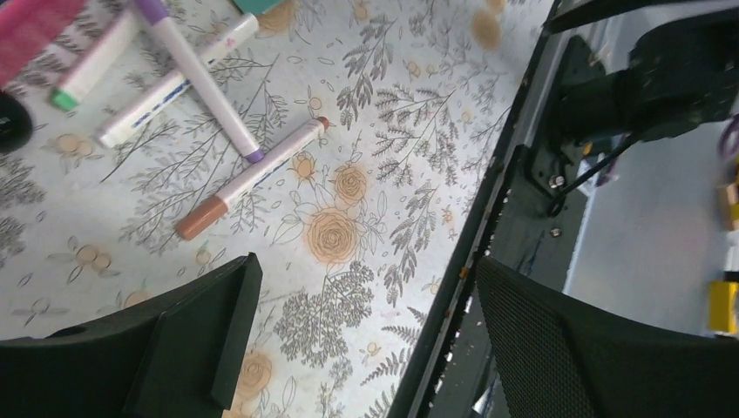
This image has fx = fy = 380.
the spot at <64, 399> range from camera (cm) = 6
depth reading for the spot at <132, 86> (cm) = 22
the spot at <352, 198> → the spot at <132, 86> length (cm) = 16
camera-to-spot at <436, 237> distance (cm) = 32
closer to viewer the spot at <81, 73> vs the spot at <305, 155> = spot at <81, 73>
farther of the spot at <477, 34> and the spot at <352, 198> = spot at <477, 34>
